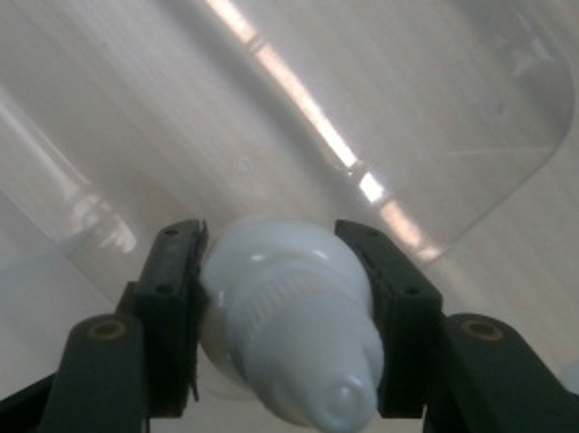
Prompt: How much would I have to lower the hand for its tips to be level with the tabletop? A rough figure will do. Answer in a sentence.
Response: The tool tip's height over the tabletop is 5cm.

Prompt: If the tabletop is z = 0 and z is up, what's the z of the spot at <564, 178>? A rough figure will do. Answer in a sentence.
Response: Relative to the tabletop, the height of the spot at <564, 178> is 0cm.

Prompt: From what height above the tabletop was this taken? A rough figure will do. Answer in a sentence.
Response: The lens's height over the tabletop is 16cm.

